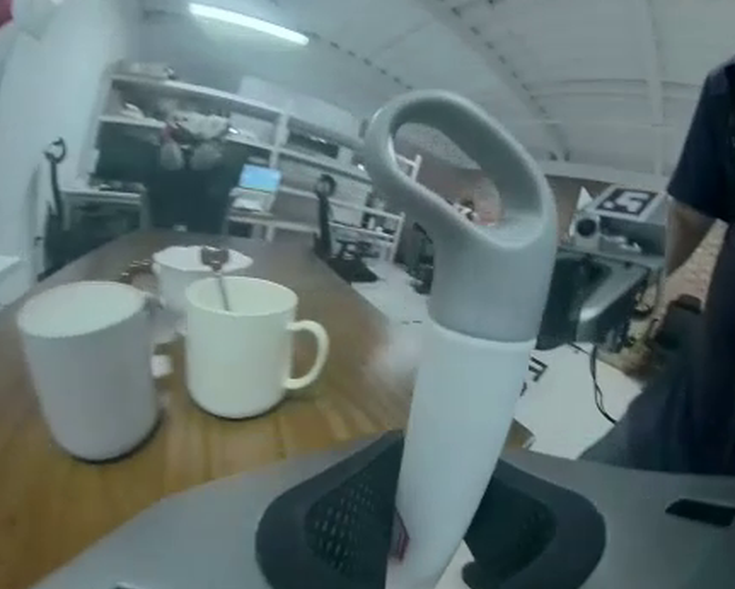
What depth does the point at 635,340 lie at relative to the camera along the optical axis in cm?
213.1

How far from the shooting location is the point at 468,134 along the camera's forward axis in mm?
59

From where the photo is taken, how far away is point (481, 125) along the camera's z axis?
0.057 m

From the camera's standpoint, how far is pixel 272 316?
18.2 cm

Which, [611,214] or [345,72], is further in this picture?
[345,72]

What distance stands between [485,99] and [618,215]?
3.928m

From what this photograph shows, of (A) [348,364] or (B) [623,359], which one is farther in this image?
(B) [623,359]

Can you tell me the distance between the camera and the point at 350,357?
0.319 meters

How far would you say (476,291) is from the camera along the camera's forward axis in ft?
0.186

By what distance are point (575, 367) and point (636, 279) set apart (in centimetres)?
298.7

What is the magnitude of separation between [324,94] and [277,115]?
120.9cm

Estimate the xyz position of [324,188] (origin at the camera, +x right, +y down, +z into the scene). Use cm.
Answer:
(-35.3, -83.0, 199.2)

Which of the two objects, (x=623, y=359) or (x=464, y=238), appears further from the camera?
(x=623, y=359)

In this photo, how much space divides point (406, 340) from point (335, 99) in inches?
168.68

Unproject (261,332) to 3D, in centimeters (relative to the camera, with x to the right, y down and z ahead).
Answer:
(-7.4, 2.6, 18.0)

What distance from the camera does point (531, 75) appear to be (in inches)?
75.22

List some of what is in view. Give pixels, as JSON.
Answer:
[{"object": "white handle", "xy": [459, 367]}]

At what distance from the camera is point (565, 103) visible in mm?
2056
